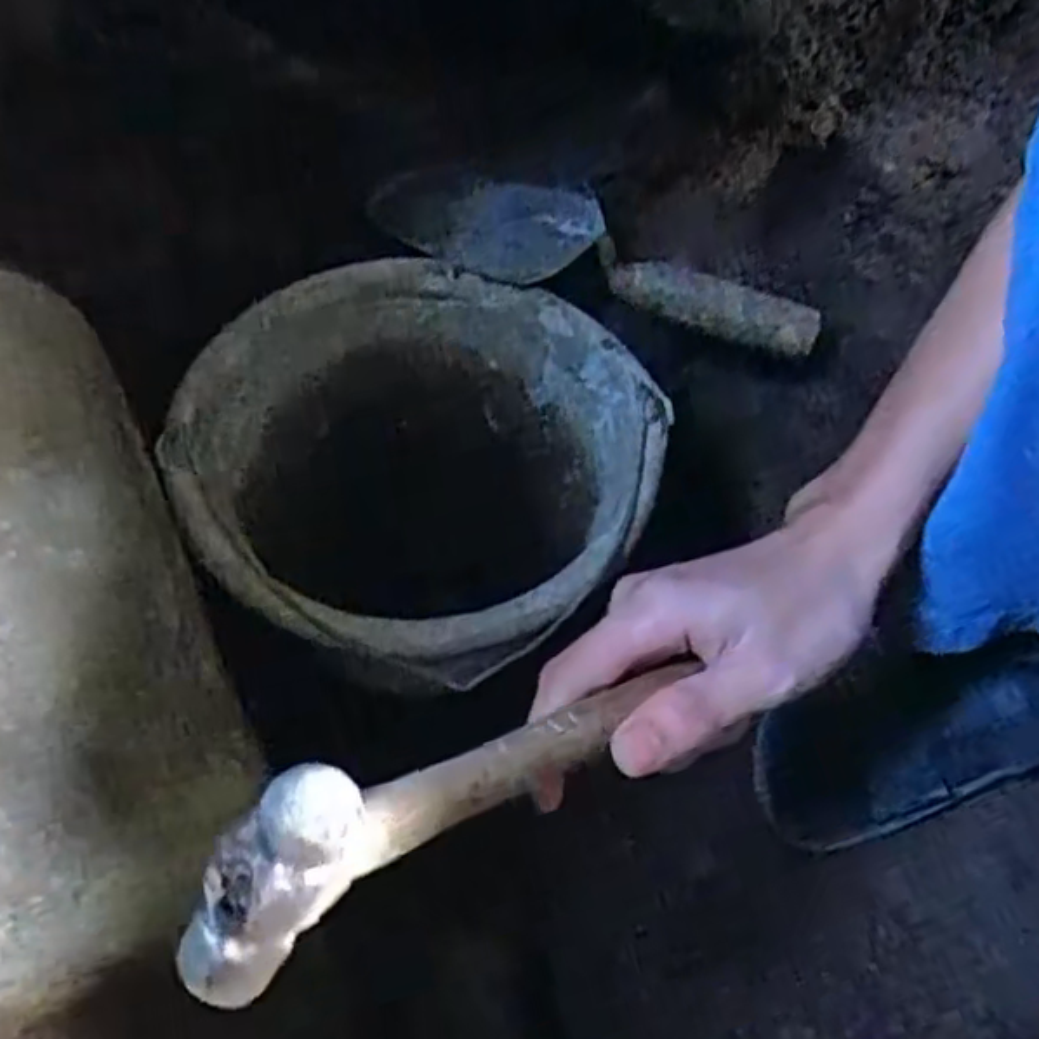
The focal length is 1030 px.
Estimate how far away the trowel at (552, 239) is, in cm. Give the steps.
Endpoints: (370, 194), (819, 313)
True size ≈ 27.5 cm
Size in pixels = √((819 - 370)² + (313 - 194)²) = 465 px
Distance = focal length × true size / size in pixels = 1030 × 27.5 / 465 = 60.9 cm
